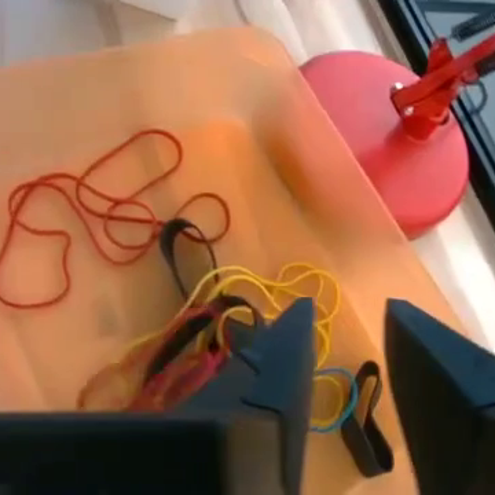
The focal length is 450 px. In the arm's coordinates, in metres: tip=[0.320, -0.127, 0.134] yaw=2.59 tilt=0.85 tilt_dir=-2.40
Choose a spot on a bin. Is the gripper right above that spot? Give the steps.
Bin: at (41, 124)
Going straight down, the gripper lands at: (248, 395)
Offset right in the image ≈ -0.120 m
Offset up in the image ≈ 0.119 m
Image right, in the arm's axes = (cos(yaw), sin(yaw)) = (cos(2.59), sin(2.59)) = (-0.852, 0.524)
Image up, in the arm's axes = (-sin(yaw), cos(yaw)) = (-0.524, -0.852)
Move = offset right × image right + offset up × image up = -0.120 × (-0.852, 0.524) + 0.119 × (-0.524, -0.852) = (0.040, -0.164) m
New position = tip + move = (0.320, -0.127) + (0.040, -0.164) = (0.360, -0.291) m
Length of the move = √(0.040² + (-0.164)²) = 0.169 m
Lined up (within 0.02 m)? 0.169 ≥ 0.02, so no
